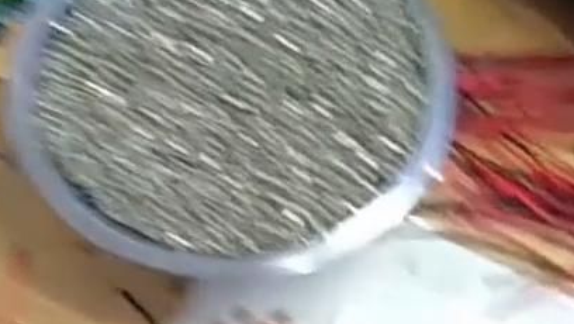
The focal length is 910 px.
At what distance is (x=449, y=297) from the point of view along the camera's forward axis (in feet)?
1.06

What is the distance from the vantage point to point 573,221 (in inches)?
12.96

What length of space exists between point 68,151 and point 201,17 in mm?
66

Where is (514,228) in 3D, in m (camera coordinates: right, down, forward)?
(0.083, 0.024, 0.331)

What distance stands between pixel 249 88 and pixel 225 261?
0.06 m

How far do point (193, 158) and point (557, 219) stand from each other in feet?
0.44

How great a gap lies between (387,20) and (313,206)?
0.07 meters

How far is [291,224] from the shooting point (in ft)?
0.97

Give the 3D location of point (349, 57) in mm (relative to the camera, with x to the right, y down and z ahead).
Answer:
(21, -36, 314)

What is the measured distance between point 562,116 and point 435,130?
2.87 inches

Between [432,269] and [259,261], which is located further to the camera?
[432,269]

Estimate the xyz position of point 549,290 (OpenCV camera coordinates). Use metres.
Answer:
(0.093, 0.046, 0.322)

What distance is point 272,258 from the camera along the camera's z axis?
293 mm

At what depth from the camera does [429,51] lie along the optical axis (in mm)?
315

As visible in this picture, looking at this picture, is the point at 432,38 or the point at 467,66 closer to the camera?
the point at 432,38

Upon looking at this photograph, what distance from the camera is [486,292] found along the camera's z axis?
12.76 inches

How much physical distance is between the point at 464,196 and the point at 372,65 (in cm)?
6.2

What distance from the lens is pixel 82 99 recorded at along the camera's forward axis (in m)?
0.31

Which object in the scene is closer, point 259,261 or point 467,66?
point 259,261

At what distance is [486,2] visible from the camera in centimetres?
37.0

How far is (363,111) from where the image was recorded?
0.31 meters
